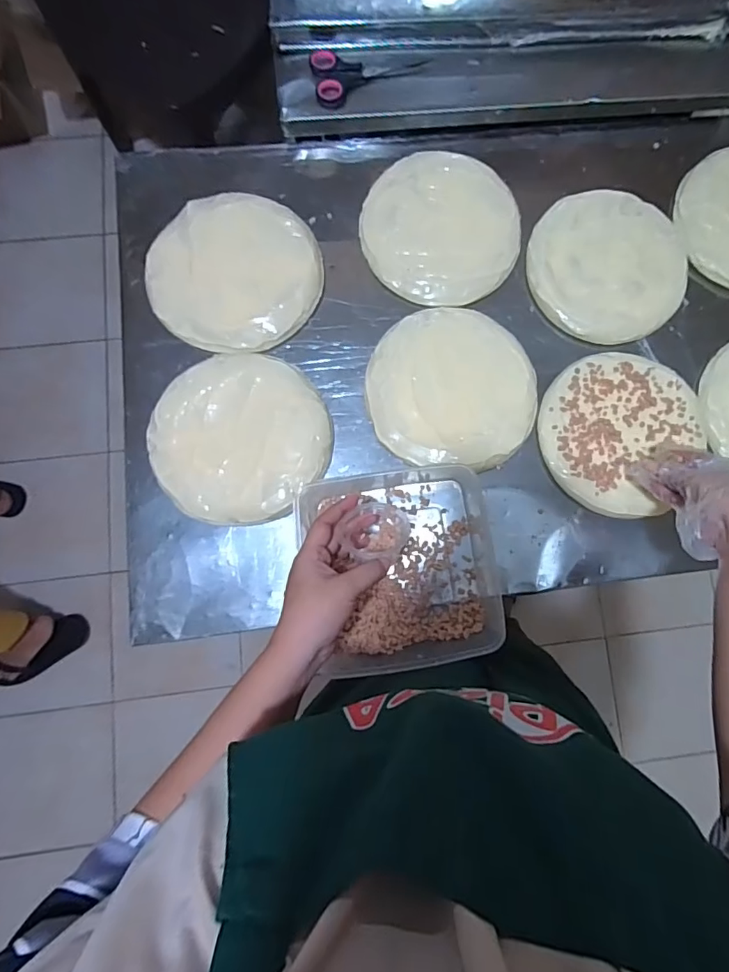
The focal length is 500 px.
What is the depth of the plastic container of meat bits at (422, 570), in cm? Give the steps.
Edge pixels: (379, 472), (414, 669)
Physical size: about 21.9 cm
Apparent size = sqrt((414 - 379)^2 + (669 - 472)^2) = 200 px
Depth = focal length * physical size / apparent size = 500 * 21.9 / 200 = 54.8 cm
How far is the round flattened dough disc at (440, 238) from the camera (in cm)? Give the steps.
Edge pixels: (358, 229), (521, 229)
Physical size: about 20.6 cm
Apparent size = 521 - 358 = 163 px
Depth = focal length * physical size / apparent size = 500 * 20.6 / 163 = 63.2 cm
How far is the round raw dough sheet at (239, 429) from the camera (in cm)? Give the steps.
Edge pixels: (146, 440), (333, 440)
Physical size: about 21.5 cm
Apparent size = 333 - 146 = 187 px
Depth = focal length * physical size / apparent size = 500 * 21.5 / 187 = 57.5 cm
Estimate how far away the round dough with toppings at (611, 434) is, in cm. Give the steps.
Edge pixels: (536, 436), (704, 436)
Physical size: about 20.1 cm
Apparent size = 704 - 536 = 168 px
Depth = focal length * physical size / apparent size = 500 * 20.1 / 168 = 59.8 cm
